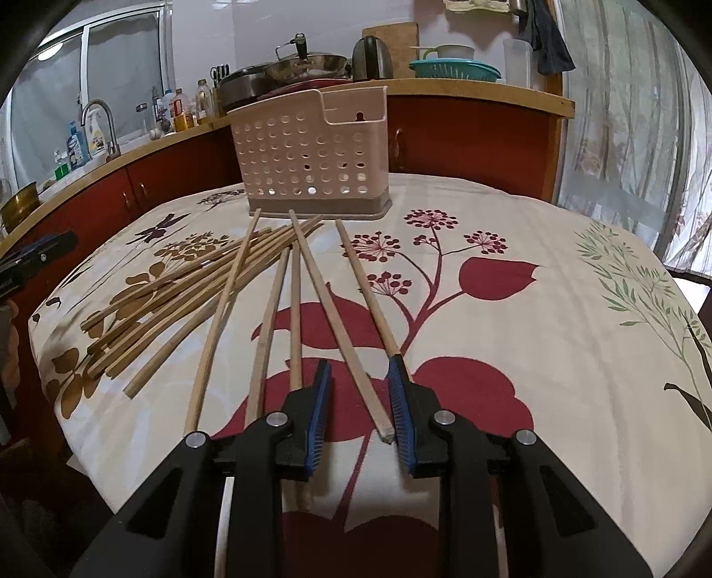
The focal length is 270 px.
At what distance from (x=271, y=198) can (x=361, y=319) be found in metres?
0.219

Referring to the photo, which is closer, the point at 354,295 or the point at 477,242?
the point at 354,295

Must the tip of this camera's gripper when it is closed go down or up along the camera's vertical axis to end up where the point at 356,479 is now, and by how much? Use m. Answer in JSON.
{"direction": "down", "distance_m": 0.037}

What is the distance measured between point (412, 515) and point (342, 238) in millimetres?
223

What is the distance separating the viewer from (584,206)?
2.902 ft

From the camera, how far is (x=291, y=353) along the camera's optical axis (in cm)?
14.4

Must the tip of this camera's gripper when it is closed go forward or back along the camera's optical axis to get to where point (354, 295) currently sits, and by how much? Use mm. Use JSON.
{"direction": "forward", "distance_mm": 56}

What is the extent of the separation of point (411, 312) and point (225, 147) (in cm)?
103.0

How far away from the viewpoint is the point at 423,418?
0.080 m

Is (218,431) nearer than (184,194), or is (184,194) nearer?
(218,431)

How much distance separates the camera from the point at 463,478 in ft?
0.172

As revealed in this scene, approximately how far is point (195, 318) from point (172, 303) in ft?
0.146

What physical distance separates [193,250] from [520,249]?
13.59 inches

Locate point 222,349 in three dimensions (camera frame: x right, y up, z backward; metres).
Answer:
(-0.085, -0.031, -0.153)

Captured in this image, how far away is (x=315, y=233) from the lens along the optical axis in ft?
0.870

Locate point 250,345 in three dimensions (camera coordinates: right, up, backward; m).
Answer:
(-0.065, -0.028, -0.155)

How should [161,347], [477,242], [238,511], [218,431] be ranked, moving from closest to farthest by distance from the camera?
[238,511]
[218,431]
[161,347]
[477,242]

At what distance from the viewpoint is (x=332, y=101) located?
0.254 metres

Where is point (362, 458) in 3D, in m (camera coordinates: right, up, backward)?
(0.001, -0.067, -0.101)

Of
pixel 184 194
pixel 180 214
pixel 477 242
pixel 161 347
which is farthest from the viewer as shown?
pixel 184 194

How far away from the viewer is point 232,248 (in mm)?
262

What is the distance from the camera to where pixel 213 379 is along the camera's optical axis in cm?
13.5

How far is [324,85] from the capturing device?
69.8 centimetres

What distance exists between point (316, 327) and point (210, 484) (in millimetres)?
117

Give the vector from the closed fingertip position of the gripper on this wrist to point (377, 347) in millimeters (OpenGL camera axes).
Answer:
(9, 10, -19)

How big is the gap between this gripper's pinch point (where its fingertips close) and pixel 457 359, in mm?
52
